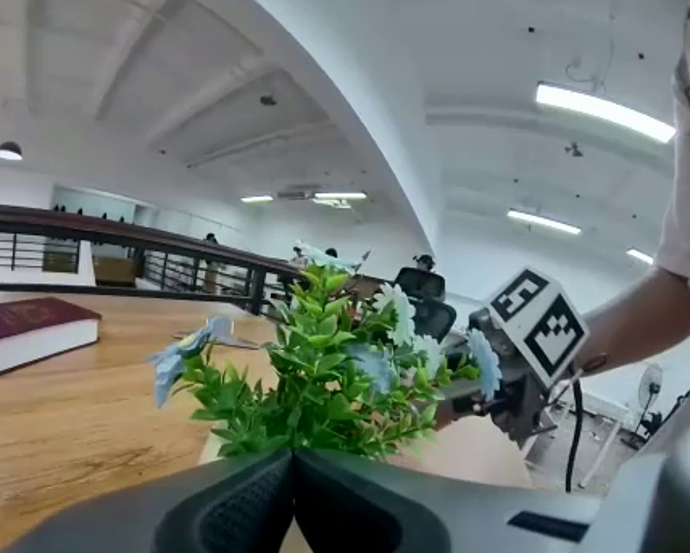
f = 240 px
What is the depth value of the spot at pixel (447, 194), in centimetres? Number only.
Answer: 444.1
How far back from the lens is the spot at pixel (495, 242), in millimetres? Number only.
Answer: 4481
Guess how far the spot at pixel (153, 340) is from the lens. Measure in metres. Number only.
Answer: 0.335
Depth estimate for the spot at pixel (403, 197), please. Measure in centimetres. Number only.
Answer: 277.8
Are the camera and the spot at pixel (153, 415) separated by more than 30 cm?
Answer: No.
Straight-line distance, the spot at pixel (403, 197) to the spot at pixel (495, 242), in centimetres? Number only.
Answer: 275.5
